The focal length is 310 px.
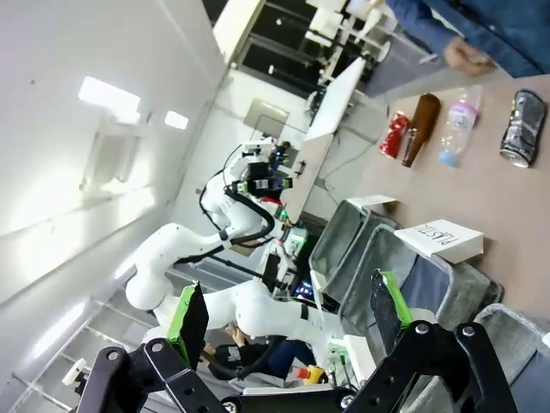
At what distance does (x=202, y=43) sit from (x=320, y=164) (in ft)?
10.75

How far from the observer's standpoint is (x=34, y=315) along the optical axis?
222.1 cm

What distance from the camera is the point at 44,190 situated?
204.2 centimetres

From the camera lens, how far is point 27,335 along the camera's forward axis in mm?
2104

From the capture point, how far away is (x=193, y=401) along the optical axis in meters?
0.07

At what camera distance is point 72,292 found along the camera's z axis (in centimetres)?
285.1

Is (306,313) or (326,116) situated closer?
(306,313)

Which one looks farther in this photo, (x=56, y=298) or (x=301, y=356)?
(x=56, y=298)

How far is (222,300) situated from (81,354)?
2.90 m

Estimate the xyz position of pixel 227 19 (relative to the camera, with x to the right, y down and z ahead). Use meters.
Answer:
(-0.795, -3.195, 4.462)

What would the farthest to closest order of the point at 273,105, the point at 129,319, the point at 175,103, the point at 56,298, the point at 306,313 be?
the point at 273,105, the point at 175,103, the point at 129,319, the point at 56,298, the point at 306,313

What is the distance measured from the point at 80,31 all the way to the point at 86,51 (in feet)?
0.66

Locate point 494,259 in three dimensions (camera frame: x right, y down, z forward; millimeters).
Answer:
(318, 67, 375)

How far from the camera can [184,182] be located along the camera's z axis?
5536 millimetres

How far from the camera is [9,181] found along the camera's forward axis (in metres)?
1.62

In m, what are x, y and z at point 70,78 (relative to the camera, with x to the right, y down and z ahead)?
(-1.572, -1.028, 1.883)

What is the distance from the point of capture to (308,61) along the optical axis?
4.95 metres

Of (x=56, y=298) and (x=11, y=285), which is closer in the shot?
(x=11, y=285)

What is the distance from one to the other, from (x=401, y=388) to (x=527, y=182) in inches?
17.44

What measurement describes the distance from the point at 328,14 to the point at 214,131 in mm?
2933

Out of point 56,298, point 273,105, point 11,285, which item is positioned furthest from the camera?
point 273,105

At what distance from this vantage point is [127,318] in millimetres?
3590

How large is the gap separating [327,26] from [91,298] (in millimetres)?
4480
